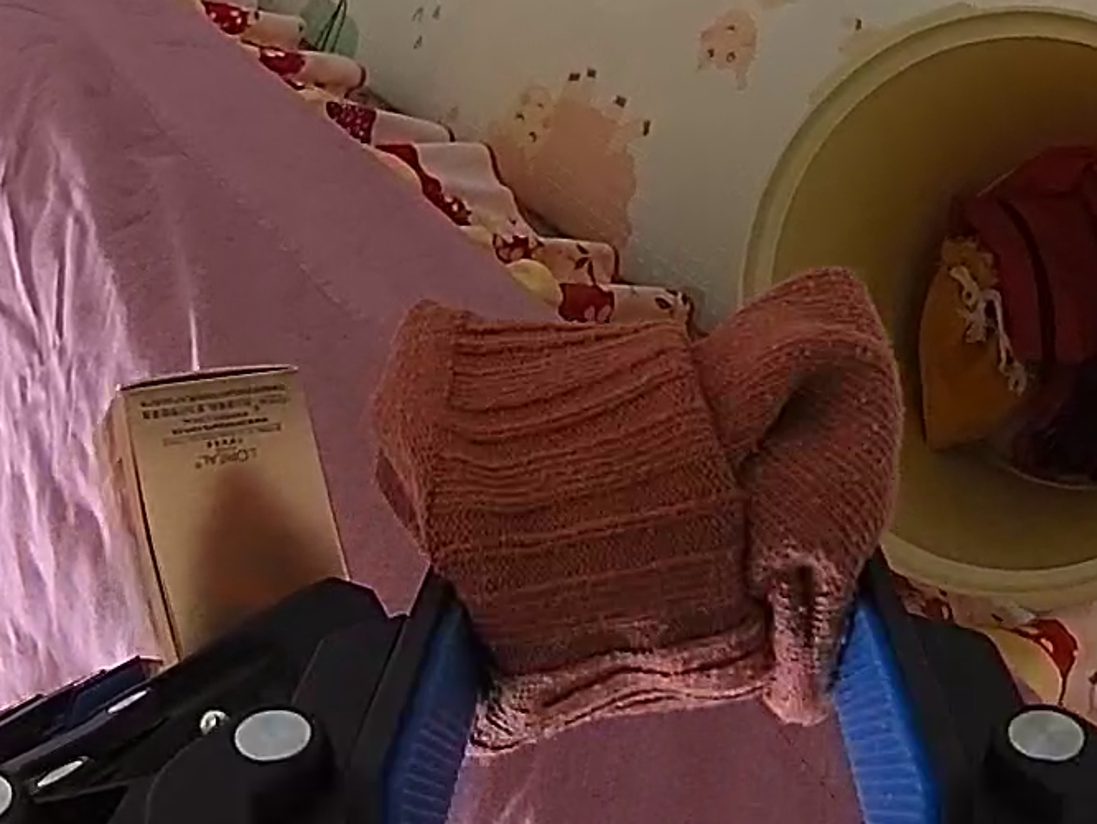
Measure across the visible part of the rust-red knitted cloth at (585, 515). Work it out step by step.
Actual size ≈ 5.1 cm
Edge pixels: (410, 530), (893, 489)
Size in pixels = √((893 - 410)² + (530 - 489)²) = 485 px
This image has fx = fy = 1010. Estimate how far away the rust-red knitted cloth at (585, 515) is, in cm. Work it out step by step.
Distance = focal length × actual size / size in pixels = 1010 × 5.1 / 485 = 10.6 cm
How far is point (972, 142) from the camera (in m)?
0.62
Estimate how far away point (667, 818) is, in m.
0.28
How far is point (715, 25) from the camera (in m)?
0.86
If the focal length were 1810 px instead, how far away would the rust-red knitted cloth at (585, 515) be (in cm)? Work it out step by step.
Distance = focal length × actual size / size in pixels = 1810 × 5.1 / 485 = 19.0 cm
